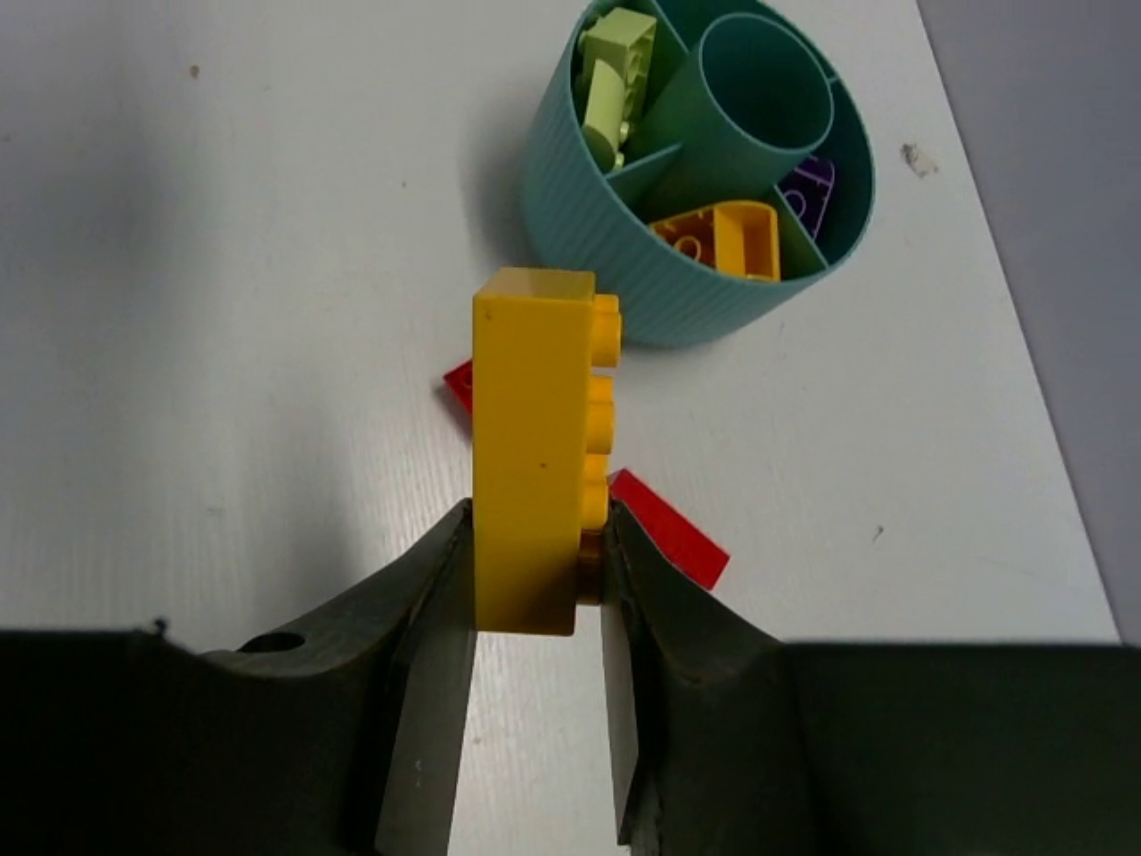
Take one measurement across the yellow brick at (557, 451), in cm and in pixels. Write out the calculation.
Real size ~ 2.4 cm
Edges: (475, 451), (608, 451)
Size in pixels = 608 - 475 = 133 px
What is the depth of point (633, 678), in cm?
7.6
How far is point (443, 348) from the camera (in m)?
0.320
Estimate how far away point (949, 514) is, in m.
0.405
